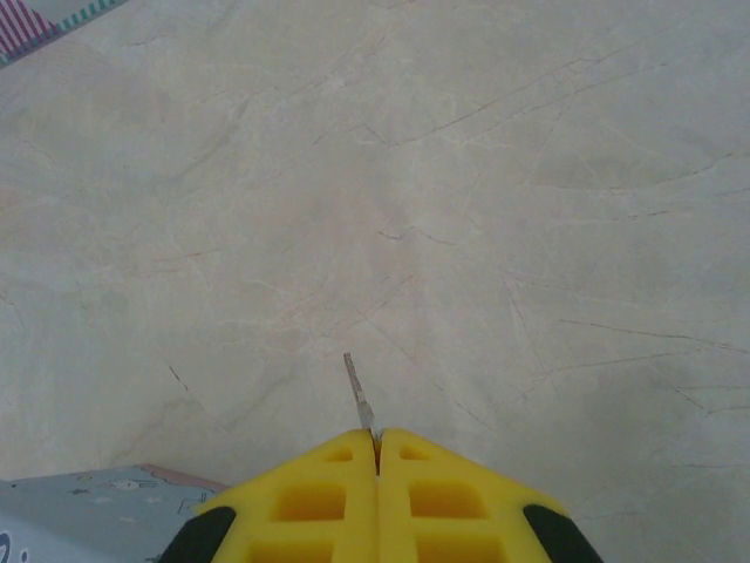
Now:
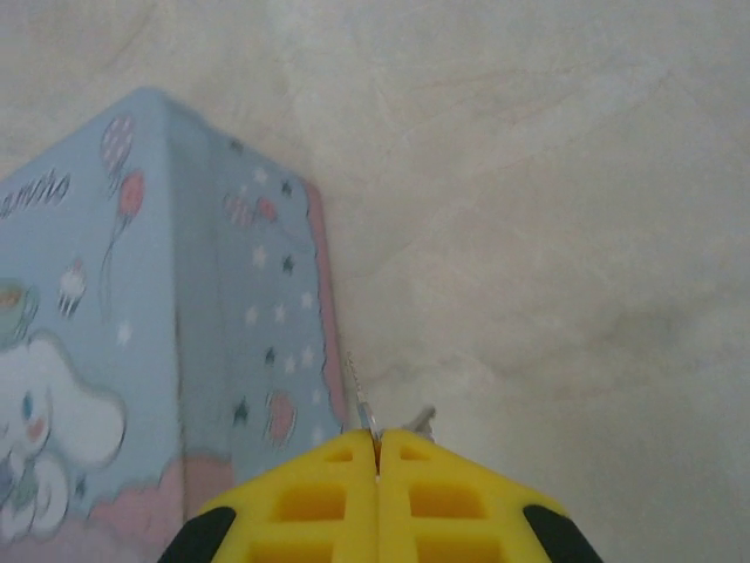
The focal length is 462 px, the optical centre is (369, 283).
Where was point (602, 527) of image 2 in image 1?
out of view
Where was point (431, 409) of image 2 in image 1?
out of view
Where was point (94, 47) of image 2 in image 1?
[160, 154]
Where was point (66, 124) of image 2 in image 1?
[116, 232]
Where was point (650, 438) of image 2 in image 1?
out of view
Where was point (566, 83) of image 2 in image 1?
out of view
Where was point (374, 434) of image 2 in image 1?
on the gripper
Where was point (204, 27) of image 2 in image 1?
[293, 166]
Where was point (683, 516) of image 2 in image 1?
out of view
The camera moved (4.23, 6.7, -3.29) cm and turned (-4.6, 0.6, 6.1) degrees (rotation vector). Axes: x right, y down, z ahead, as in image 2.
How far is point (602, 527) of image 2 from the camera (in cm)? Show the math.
In image 1: out of view, so can't triangulate
Depth ≈ 12.9 cm
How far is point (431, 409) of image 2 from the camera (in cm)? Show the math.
In image 1: out of view, so can't triangulate
Depth ≈ 15.6 cm
